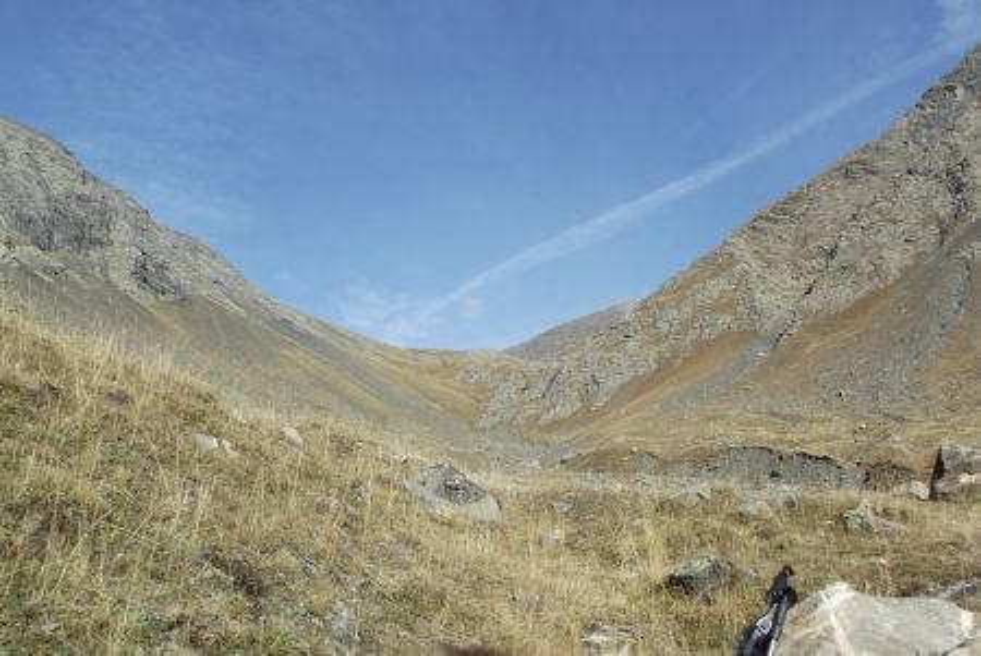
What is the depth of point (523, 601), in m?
8.609
